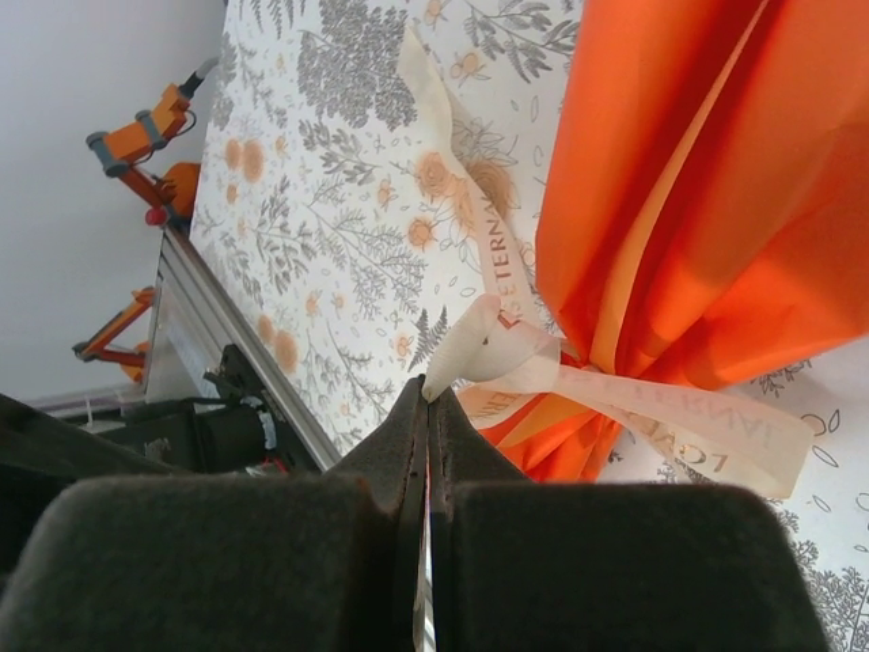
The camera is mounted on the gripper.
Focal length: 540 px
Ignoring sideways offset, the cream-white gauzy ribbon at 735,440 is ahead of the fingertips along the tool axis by 1.1 cm.
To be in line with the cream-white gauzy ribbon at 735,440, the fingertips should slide 11.0 cm right.
